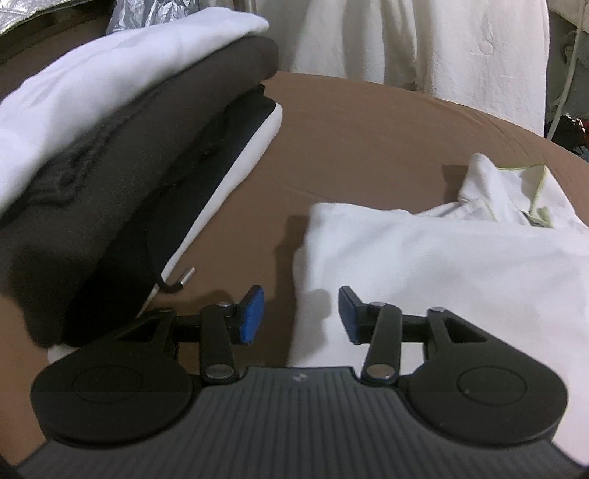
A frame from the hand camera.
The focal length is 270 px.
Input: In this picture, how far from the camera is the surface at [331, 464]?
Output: Roughly 3.7 centimeters from the viewpoint.
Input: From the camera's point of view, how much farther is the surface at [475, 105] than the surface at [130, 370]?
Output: That's about 50.0 centimeters.
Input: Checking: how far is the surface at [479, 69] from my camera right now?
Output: Roughly 49.6 centimeters.
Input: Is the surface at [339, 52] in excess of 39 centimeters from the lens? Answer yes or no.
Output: yes
